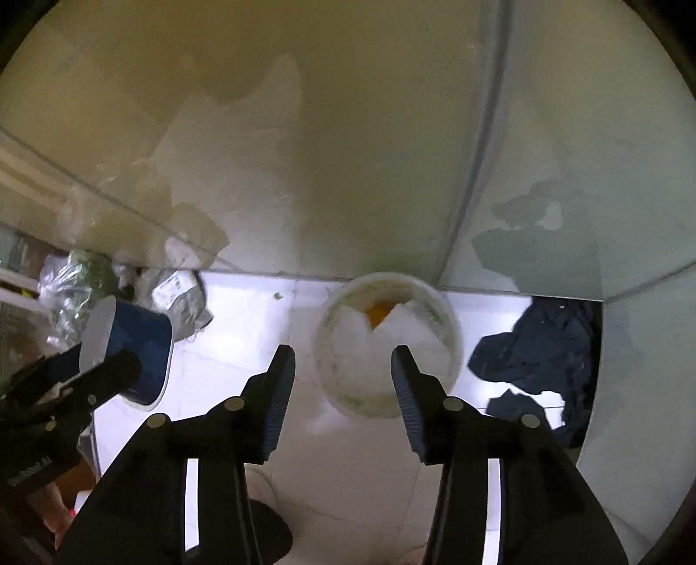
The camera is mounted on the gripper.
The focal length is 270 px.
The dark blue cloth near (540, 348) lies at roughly 34.2cm from the camera.
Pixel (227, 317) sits 53.7cm from the camera.
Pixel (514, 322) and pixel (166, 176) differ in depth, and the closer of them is pixel (166, 176).
